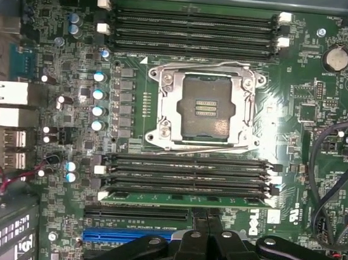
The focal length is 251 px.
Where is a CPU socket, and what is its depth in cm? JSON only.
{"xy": [207, 109], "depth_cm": 21.9}
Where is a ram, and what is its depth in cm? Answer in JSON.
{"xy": [187, 197], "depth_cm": 21.1}
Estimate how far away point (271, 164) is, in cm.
21.6
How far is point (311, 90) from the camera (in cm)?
22.5
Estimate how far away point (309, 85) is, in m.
0.23
